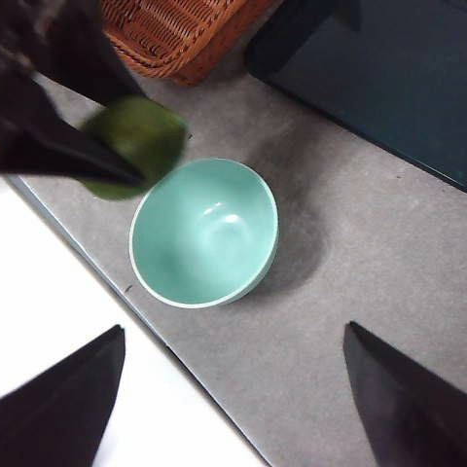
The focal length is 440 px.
(1) In this wrist-cam shot, is the teal bowl @ [204, 226] right of the fingers? (Y/N)
Solution: N
(2) How far in front of the end effector tip, along its axis, is the basket @ [158, 36]?
Solution: 16.7 in
(3) Homework: given the wrist camera view, must the robot's hand move up or down to point directly at the basket @ [158, 36]?
Solution: up
(4) My fingers vs the basket @ [158, 36]: how far apart, left to right?
Solution: 3.3 in left
